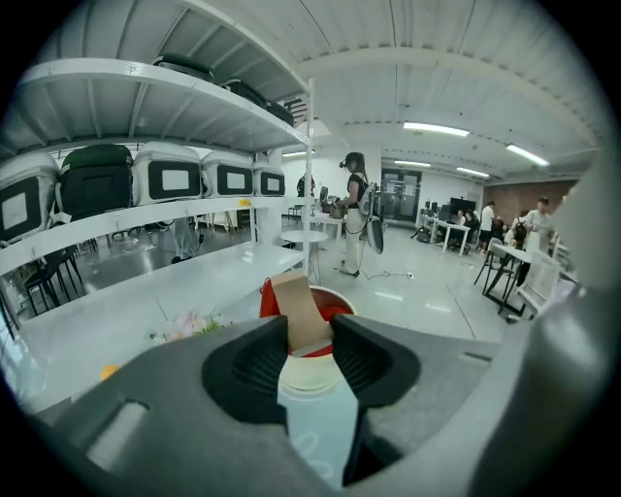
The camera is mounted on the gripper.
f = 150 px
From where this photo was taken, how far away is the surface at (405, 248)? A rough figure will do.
~321 cm.
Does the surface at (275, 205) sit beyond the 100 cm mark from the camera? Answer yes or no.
No.
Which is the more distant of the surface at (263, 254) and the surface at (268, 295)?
The surface at (263, 254).
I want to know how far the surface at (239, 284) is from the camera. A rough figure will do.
~67 cm.
